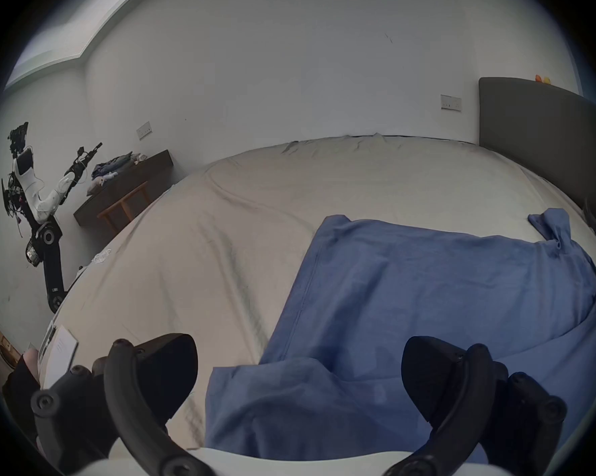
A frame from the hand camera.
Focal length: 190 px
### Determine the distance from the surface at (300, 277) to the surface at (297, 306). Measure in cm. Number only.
4.2

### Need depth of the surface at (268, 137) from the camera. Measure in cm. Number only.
109.6

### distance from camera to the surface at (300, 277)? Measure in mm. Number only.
233

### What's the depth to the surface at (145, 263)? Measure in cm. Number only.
33.5

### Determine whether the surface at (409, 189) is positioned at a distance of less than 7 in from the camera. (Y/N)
N

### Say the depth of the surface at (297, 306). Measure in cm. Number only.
20.0

